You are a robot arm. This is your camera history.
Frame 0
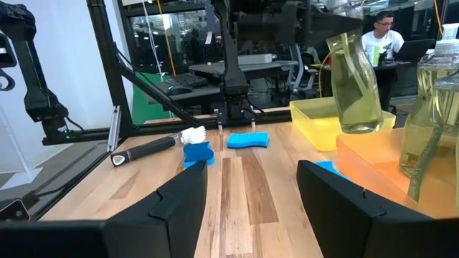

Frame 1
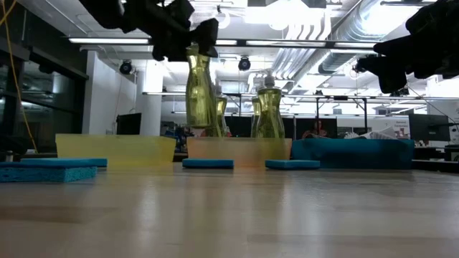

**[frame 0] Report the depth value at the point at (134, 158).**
59.0cm

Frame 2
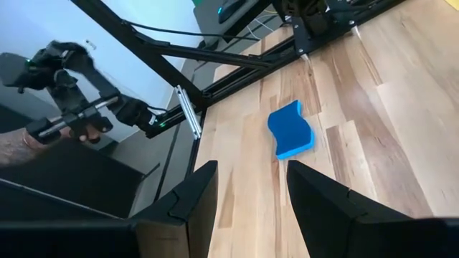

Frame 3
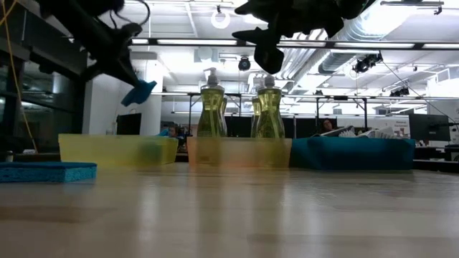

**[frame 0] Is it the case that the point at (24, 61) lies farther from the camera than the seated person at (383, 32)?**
no

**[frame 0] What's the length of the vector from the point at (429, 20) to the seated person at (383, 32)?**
98.3cm

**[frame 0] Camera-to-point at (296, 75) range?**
335.7cm

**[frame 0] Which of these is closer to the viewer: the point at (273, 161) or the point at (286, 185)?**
the point at (286, 185)

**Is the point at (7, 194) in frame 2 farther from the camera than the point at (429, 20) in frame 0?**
no

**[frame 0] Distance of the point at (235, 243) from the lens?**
31.5cm

